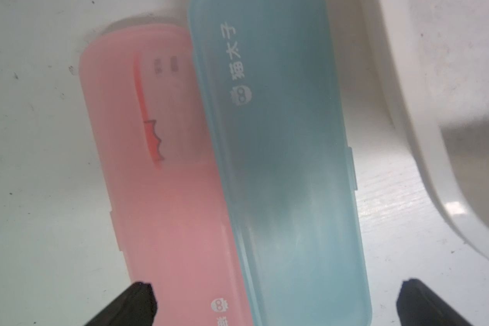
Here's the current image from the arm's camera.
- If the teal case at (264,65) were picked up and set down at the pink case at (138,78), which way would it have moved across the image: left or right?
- left
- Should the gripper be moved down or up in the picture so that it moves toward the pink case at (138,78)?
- up
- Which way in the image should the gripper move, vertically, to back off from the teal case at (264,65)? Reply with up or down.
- down
